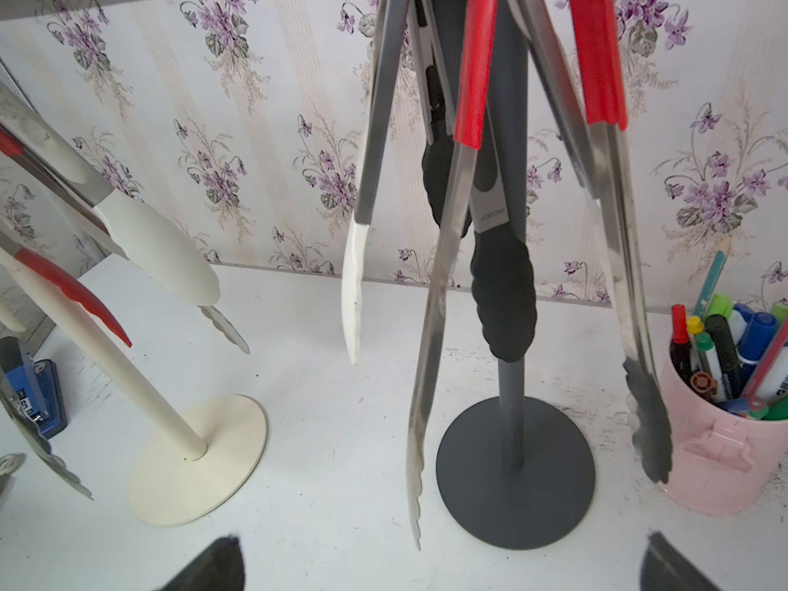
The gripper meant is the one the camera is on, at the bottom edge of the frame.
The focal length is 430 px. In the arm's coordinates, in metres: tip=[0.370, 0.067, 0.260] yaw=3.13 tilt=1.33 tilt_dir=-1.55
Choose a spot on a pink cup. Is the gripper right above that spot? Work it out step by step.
Pink cup: pixel (730, 451)
Going straight down, the gripper lands: below the image
Gap right in the image ~ 0.175 m
Gap up in the image ~ 0.124 m
Image right, in the arm's axes = (cos(yaw), sin(yaw)) = (cos(3.13), sin(3.13)) = (-1.000, 0.012)
Image up, in the arm's axes = (-sin(yaw), cos(yaw)) = (-0.012, -1.000)
Move = gap right * image right + gap up * image up = 0.175 * (-1.000, 0.012) + 0.124 * (-0.012, -1.000) = (-0.176, -0.122) m
Target = tip + move = (0.370, 0.067) + (-0.176, -0.122) = (0.194, -0.055) m
Length of the move = sqrt((-0.176)**2 + (-0.122)**2) = 0.214 m
Lined up (within 0.02 m)? 0.214 >= 0.02, so no
